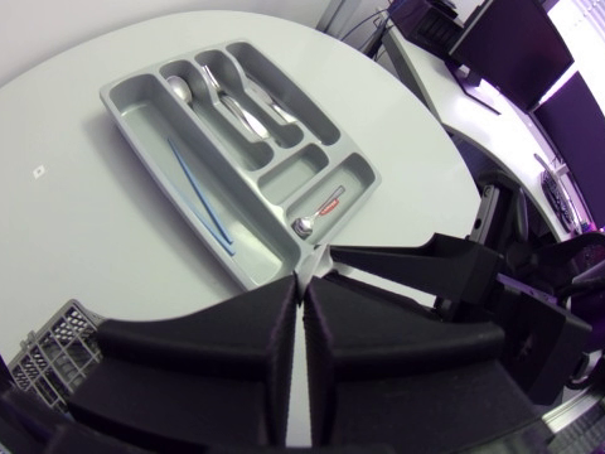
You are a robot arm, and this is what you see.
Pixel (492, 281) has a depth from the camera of 123 mm.
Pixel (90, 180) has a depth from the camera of 291 mm.
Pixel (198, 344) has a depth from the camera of 39 mm.
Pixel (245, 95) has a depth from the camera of 418 mm.
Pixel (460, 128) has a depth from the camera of 761 mm.
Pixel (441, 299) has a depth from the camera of 160 mm.
